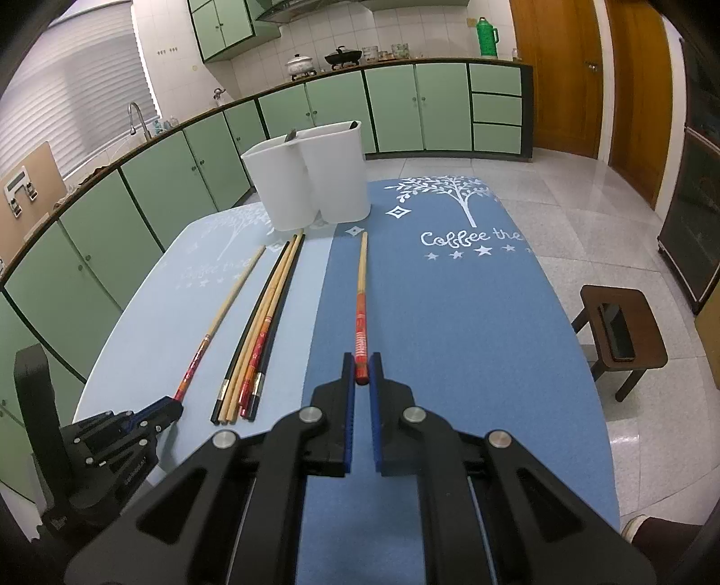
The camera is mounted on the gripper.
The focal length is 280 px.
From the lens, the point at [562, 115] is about 157 cm away.
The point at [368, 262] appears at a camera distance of 29 cm.
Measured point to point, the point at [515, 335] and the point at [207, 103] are 287 cm apart.
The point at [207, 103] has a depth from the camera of 180 cm.
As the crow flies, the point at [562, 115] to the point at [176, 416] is 295 cm.
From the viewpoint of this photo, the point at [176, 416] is 19 cm away.
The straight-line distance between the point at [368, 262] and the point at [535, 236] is 111 cm.
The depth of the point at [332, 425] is 8 cm.
